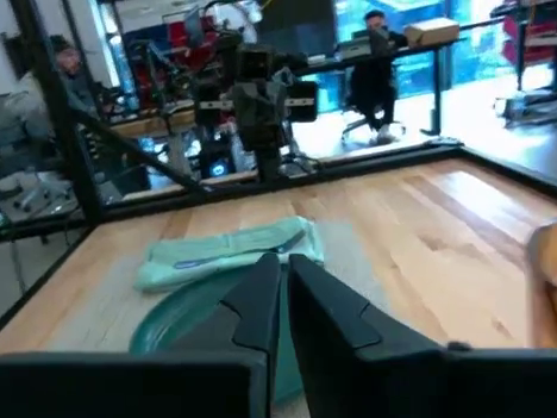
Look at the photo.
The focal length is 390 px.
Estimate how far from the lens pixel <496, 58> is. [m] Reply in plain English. The camera is separated from pixel <496, 58> by 4.052 m.
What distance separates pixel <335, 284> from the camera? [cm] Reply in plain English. Seen from the camera, pixel <335, 284> lies at a depth of 8.6 cm.
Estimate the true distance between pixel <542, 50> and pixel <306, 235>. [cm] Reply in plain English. A straight line from pixel <542, 50> to pixel <306, 235> would be 437.7 cm long.
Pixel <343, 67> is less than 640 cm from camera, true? yes
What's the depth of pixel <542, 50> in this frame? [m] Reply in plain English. The distance between the lens and pixel <542, 50> is 3.809 m.
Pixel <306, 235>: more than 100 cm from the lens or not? no
